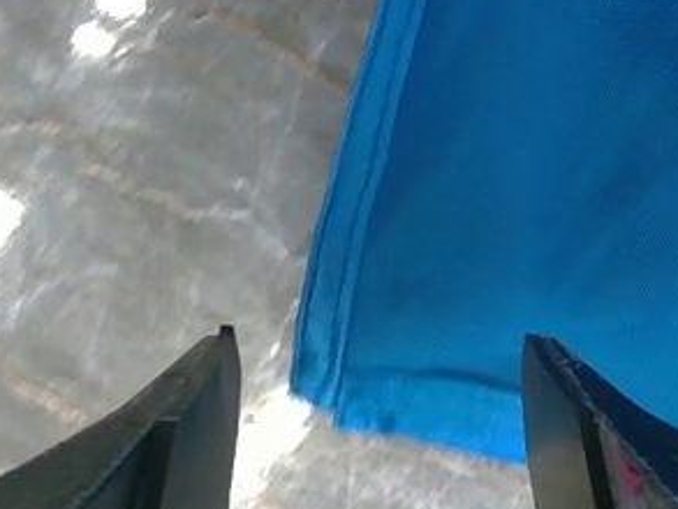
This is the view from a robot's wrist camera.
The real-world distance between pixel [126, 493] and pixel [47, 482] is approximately 0.8 centimeters.
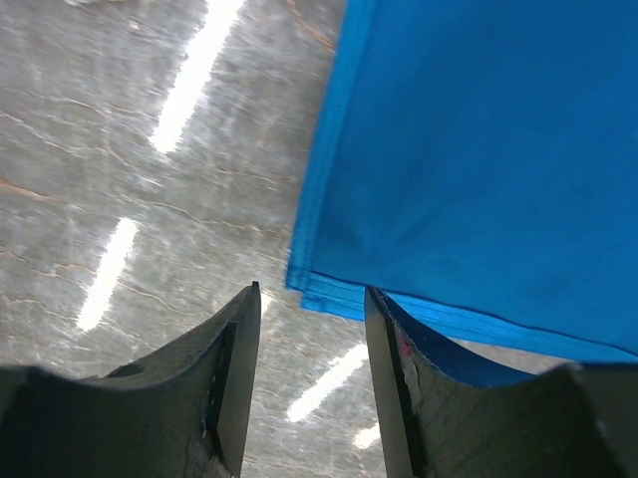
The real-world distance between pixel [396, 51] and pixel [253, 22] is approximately 4.4 centimeters.
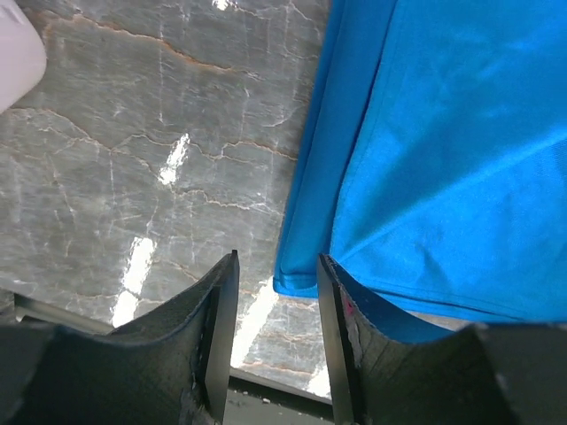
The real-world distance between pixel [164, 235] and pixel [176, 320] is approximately 12.6 centimeters.
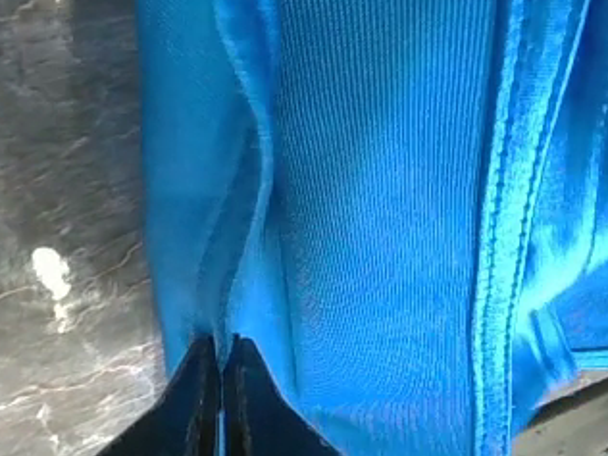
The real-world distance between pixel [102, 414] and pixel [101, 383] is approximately 1.2 centimeters.
